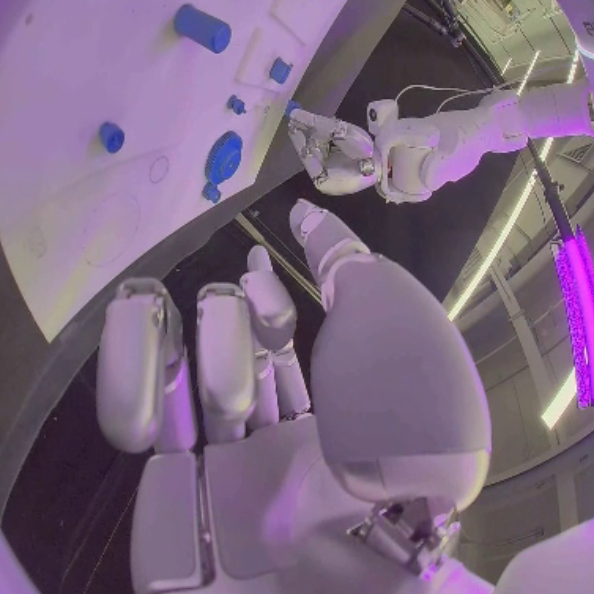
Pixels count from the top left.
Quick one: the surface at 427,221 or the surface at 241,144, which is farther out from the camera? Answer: I think the surface at 427,221.
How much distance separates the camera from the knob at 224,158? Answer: About 23.6 centimeters from the camera.
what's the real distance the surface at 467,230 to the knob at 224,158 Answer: Looks like 138.5 centimeters.
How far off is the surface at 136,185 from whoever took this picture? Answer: Depth: 14.9 centimeters.
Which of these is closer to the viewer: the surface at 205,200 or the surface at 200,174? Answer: Looks like the surface at 200,174.
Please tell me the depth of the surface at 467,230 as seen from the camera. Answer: It's 101.7 centimeters away.
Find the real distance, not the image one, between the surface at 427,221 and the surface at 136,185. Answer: I get 128.7 centimeters.
